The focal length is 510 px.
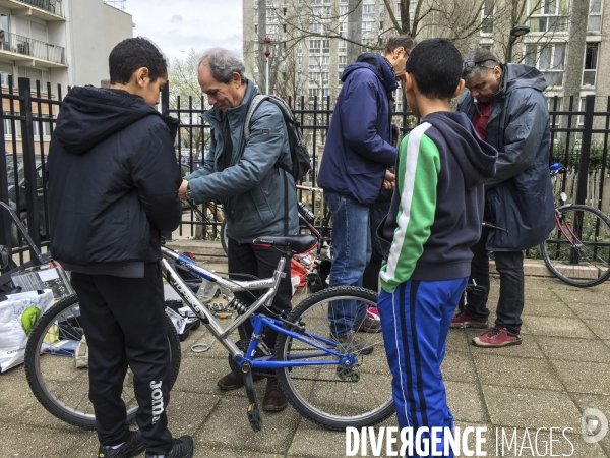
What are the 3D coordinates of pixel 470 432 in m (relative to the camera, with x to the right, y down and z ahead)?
(0.89, 1.09, 2.75)

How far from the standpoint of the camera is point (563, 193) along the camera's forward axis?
5.93 m

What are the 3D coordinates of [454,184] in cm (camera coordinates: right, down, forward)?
(58, -17, 198)

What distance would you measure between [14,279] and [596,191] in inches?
316

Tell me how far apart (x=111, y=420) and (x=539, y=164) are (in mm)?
3278

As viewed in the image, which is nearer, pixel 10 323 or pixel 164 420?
pixel 164 420

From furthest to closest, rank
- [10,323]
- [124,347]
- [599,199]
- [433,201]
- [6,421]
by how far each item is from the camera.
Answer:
[599,199] > [10,323] > [6,421] > [124,347] > [433,201]

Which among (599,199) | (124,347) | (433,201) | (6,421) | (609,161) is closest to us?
(433,201)

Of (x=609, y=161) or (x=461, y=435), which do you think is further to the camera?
(x=609, y=161)

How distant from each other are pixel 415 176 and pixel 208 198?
1231mm

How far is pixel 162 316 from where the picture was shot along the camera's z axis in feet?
7.68

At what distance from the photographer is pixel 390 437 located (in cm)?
270

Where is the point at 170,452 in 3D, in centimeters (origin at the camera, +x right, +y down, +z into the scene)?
(-64, 106, 242)

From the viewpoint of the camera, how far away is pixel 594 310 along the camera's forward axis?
15.6 feet

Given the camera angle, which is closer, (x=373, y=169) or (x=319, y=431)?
(x=319, y=431)

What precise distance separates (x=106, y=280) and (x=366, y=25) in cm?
4537

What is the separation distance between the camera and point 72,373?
317cm

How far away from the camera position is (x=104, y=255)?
2.04 meters

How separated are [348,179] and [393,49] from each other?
959 mm

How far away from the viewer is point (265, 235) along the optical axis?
2949 mm

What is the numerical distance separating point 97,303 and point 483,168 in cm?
175

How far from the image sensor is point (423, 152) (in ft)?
6.17

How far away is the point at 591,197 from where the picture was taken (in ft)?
25.8
